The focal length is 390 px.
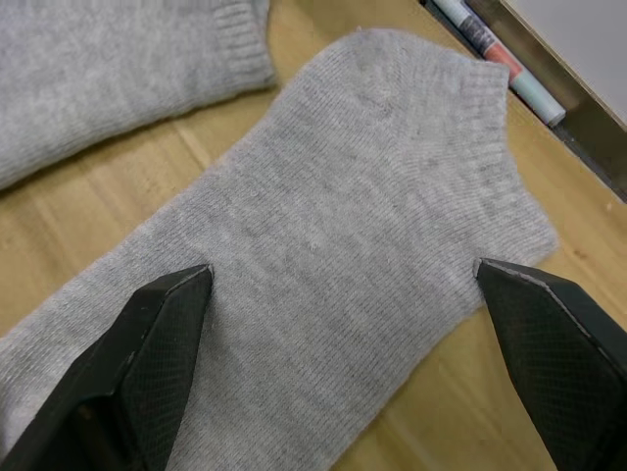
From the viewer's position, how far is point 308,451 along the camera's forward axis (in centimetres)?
9.0

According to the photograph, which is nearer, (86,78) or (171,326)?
(171,326)

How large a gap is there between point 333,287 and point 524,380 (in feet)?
0.155

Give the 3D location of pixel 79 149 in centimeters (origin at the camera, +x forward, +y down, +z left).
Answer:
(11.9, -2.6, 7.3)

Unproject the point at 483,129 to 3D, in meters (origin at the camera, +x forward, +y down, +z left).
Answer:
(0.121, -0.033, -0.054)

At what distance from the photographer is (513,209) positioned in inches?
4.50

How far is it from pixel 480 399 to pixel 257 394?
5.9 cm

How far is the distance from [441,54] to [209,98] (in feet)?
0.261

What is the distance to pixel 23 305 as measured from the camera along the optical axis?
103 mm

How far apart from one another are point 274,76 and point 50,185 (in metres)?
0.079

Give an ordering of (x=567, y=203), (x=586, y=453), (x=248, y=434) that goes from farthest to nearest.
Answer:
(x=567, y=203) > (x=248, y=434) > (x=586, y=453)

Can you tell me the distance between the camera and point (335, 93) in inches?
4.66

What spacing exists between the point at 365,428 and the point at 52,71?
5.60 inches

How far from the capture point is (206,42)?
0.131 metres

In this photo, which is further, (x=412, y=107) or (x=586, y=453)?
(x=412, y=107)

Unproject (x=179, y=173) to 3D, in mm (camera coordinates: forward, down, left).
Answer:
(118, -18, 41)

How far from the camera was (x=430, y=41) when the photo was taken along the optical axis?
0.141 metres

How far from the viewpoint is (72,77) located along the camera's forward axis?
12.2 cm

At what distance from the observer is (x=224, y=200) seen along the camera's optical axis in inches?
4.32

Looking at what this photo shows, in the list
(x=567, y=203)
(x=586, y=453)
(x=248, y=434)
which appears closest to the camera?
(x=586, y=453)

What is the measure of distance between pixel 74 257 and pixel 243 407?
65mm

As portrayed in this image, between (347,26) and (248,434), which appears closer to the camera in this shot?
(248,434)

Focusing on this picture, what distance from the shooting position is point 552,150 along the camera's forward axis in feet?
0.426
